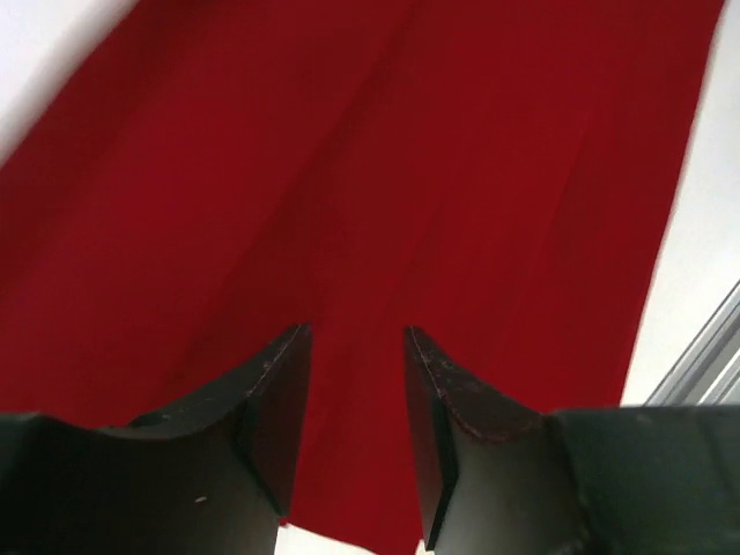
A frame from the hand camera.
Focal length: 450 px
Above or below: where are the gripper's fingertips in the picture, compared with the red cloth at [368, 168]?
below
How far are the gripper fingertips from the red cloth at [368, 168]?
approx. 8.1 cm
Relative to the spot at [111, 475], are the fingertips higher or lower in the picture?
higher
